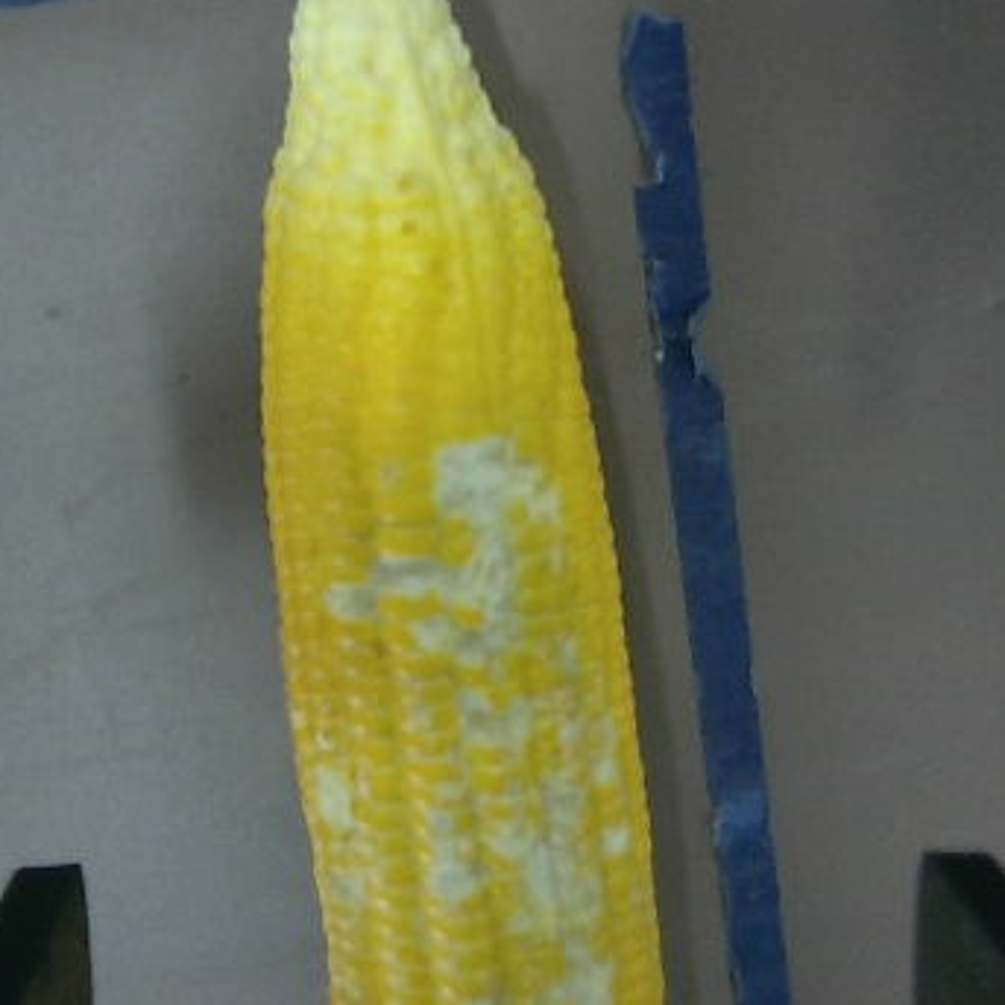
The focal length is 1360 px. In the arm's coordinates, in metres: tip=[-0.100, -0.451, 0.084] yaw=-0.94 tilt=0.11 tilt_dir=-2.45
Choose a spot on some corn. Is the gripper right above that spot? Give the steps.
Corn: at (452, 637)
Going straight down, the gripper lands at: (483, 832)
Gap right in the picture ≈ -0.003 m
Gap up in the picture ≈ 0.026 m
Picture right, in the arm's axes = (cos(yaw), sin(yaw)) = (cos(-0.94), sin(-0.94)) = (0.590, -0.808)
Picture up, in the arm's axes = (-sin(yaw), cos(yaw)) = (0.808, 0.590)
Move = gap right × picture right + gap up × picture up = -0.003 × (0.590, -0.808) + 0.026 × (0.808, 0.590) = (0.019, 0.018) m
New position = tip + move = (-0.100, -0.451) + (0.019, 0.018) = (-0.081, -0.433) m
Length of the move = √(0.019² + 0.018²) = 0.026 m
Lined up (within 0.02 m)? 0.026 ≥ 0.02, so no
